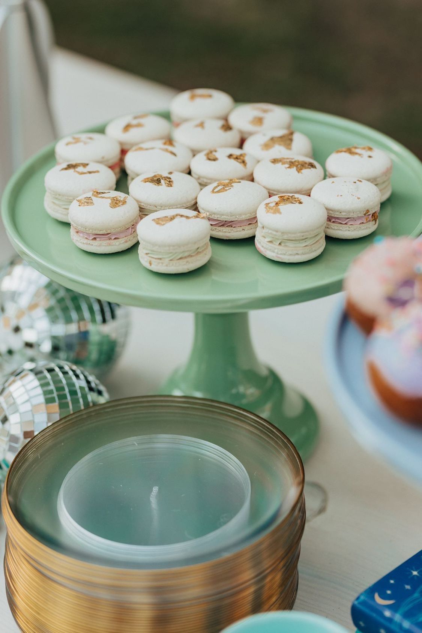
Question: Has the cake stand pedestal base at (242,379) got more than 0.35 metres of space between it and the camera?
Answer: yes

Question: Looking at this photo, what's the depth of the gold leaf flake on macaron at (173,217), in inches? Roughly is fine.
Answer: 28 inches

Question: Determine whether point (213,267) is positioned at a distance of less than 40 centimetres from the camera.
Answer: no

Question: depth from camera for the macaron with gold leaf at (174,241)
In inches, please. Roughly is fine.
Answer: 27 inches

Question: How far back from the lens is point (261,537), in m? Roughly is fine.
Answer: 0.63 metres

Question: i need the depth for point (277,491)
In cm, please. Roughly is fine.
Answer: 66 centimetres

